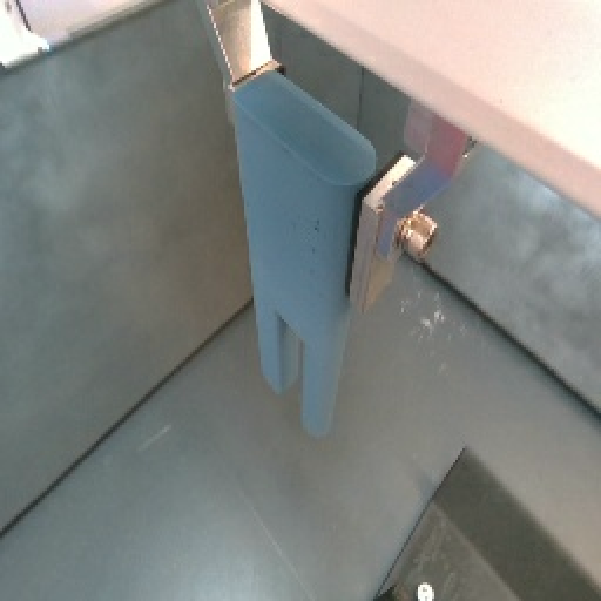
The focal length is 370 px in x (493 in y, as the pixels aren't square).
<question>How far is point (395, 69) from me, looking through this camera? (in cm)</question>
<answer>7.5cm</answer>
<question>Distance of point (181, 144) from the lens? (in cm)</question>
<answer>32.2cm</answer>
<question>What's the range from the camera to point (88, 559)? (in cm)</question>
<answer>26.4cm</answer>
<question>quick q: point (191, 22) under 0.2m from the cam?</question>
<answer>Nope</answer>
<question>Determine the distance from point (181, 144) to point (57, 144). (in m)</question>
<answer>0.094m</answer>
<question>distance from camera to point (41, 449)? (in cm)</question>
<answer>27.5cm</answer>
